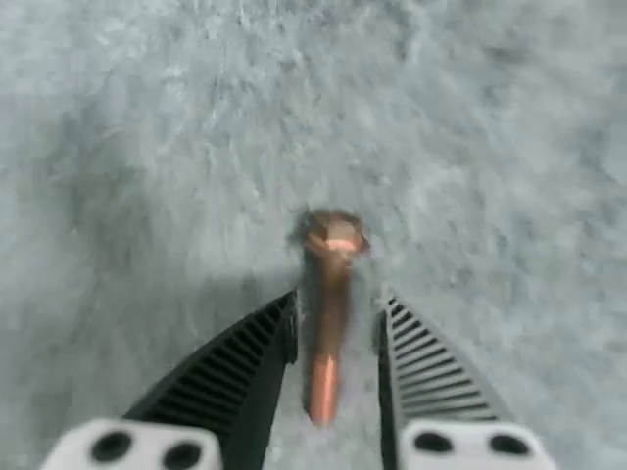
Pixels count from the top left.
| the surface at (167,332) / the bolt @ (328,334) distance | 2.3 inches |
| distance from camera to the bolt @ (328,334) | 5.7 inches |
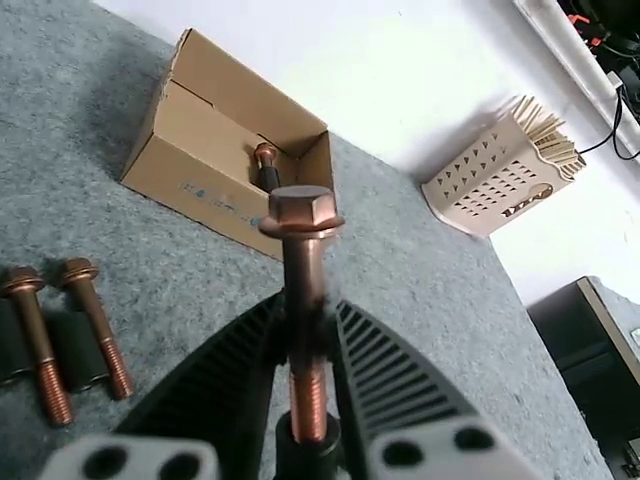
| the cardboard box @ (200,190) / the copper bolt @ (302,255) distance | 8.3 inches |
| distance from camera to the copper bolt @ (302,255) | 4.0 inches |
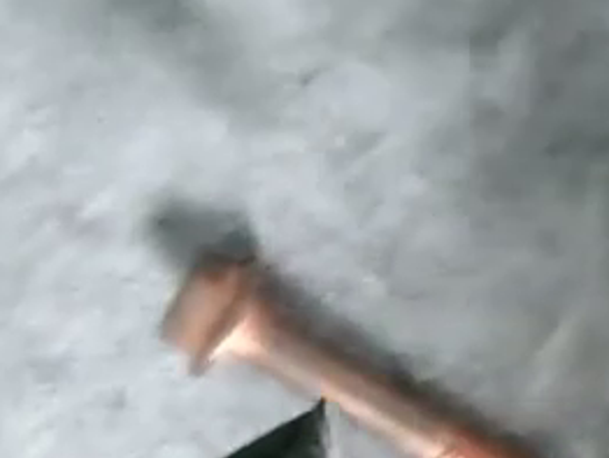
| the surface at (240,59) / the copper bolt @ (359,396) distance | 2.2 inches |
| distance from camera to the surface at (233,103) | 5.6 inches |
